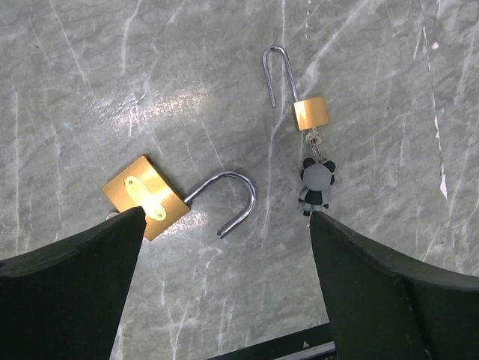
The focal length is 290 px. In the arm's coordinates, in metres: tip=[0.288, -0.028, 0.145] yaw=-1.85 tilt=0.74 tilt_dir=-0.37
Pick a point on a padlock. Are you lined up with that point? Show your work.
Padlock: pixel (142, 187)
Where the gripper would land if lowered straight down: (222, 180)
Offset right in the picture ≈ -0.071 m
Offset up in the picture ≈ -0.004 m
Picture right, in the arm's axes = (cos(yaw), sin(yaw)) = (cos(-1.85), sin(-1.85)) = (-0.276, -0.961)
Picture up, in the arm's axes = (-sin(yaw), cos(yaw)) = (0.961, -0.276)
Move = offset right × picture right + offset up × picture up = -0.071 × (-0.276, -0.961) + (-0.004) × (0.961, -0.276) = (0.016, 0.069) m
Goal = tip + move = (0.288, -0.028) + (0.016, 0.069) = (0.304, 0.041) m
Length of the move = √(0.016² + 0.069²) = 0.071 m
Lined up (within 0.02 m)? 0.071 ≥ 0.02, so no
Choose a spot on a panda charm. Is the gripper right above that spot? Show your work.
Panda charm: pixel (316, 175)
Where the gripper would land if lowered straight down: (222, 180)
Offset right in the picture ≈ 0.088 m
Offset up in the picture ≈ 0.006 m
Picture right, in the arm's axes = (cos(yaw), sin(yaw)) = (cos(-1.85), sin(-1.85)) = (-0.276, -0.961)
Picture up, in the arm's axes = (-sin(yaw), cos(yaw)) = (0.961, -0.276)
Move = offset right × picture right + offset up × picture up = 0.088 × (-0.276, -0.961) + 0.006 × (0.961, -0.276) = (-0.019, -0.086) m
Goal = tip + move = (0.288, -0.028) + (-0.019, -0.086) = (0.269, -0.114) m
Length of the move = √((-0.019)² + (-0.086)²) = 0.088 m
Lined up (within 0.02 m)? 0.088 ≥ 0.02, so no
